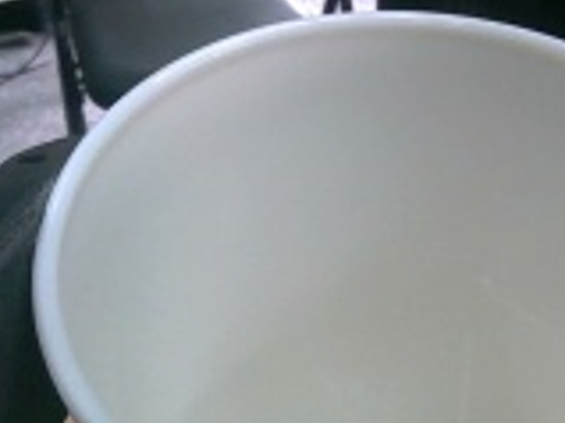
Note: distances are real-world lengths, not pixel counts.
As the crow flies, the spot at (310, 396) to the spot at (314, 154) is 4 cm.
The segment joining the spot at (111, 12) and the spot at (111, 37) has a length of 9 cm.
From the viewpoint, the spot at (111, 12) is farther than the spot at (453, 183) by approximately 111 cm.
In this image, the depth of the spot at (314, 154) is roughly 10 cm.
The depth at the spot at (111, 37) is 113 cm.
